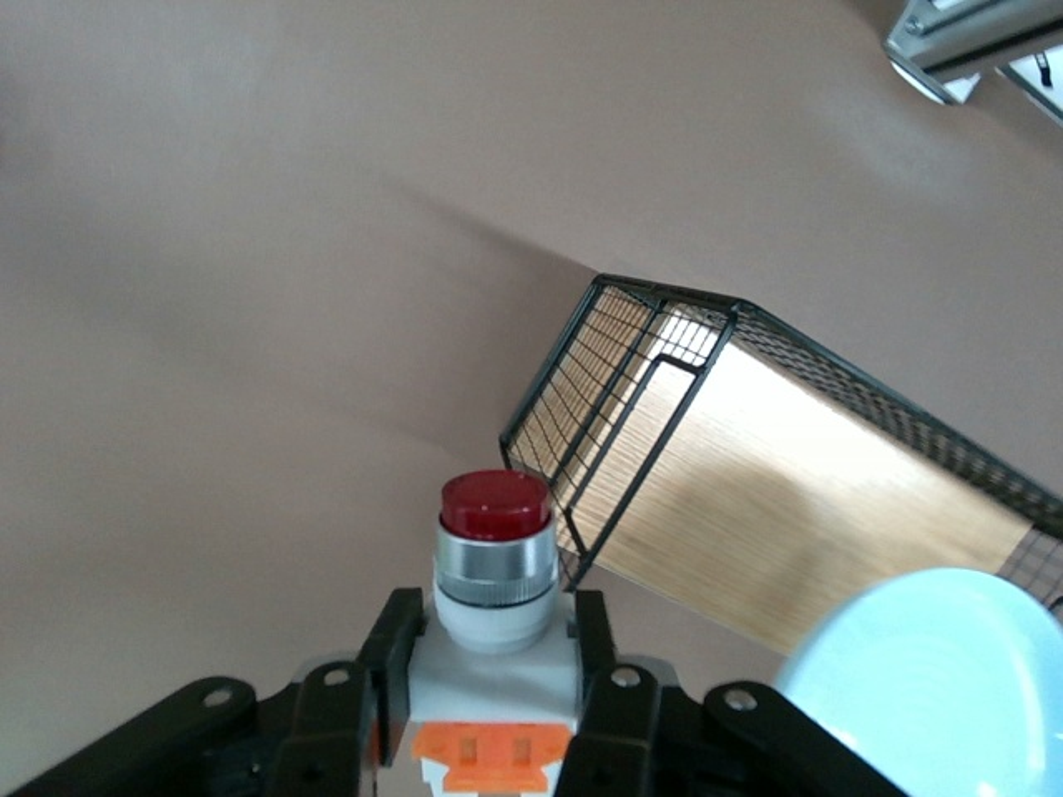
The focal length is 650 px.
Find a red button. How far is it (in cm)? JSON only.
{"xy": [489, 505], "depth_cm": 13.5}
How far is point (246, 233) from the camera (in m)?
0.458
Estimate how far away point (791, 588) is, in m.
0.398
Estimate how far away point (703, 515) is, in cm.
37.9
